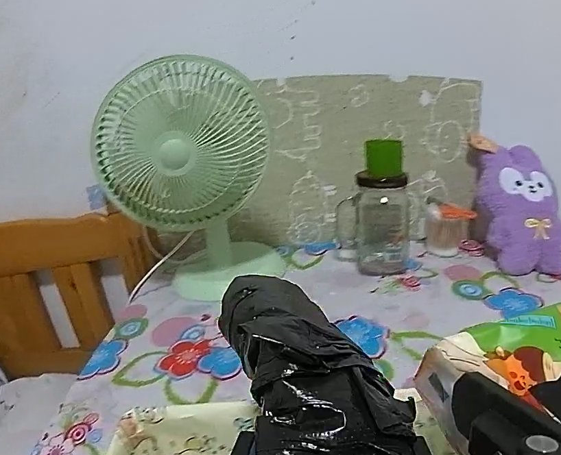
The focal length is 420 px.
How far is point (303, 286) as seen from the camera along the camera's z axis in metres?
0.581

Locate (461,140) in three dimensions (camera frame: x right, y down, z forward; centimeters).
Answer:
(29.4, -15.9, 65.7)

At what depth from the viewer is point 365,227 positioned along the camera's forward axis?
576 mm

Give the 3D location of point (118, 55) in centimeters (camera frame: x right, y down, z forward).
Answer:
(-27.7, -30.9, 65.1)

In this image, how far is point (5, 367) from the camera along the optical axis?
2.746ft

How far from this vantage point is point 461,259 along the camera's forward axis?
0.621m

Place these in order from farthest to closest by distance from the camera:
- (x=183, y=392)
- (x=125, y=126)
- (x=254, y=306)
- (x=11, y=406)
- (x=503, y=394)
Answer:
(x=11, y=406) → (x=125, y=126) → (x=183, y=392) → (x=254, y=306) → (x=503, y=394)

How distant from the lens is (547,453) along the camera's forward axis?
57 millimetres

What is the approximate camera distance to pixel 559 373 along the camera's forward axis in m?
0.105

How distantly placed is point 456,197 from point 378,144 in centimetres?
22.5

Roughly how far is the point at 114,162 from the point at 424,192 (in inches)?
19.16

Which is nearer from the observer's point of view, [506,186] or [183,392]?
[183,392]

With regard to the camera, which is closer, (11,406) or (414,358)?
(414,358)

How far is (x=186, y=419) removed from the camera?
0.227 metres

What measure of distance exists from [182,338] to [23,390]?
0.340 meters

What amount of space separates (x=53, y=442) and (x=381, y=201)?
1.600 feet

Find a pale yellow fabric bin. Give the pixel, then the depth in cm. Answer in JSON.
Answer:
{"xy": [158, 453], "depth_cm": 23.3}

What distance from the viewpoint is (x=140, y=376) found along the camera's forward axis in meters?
0.425
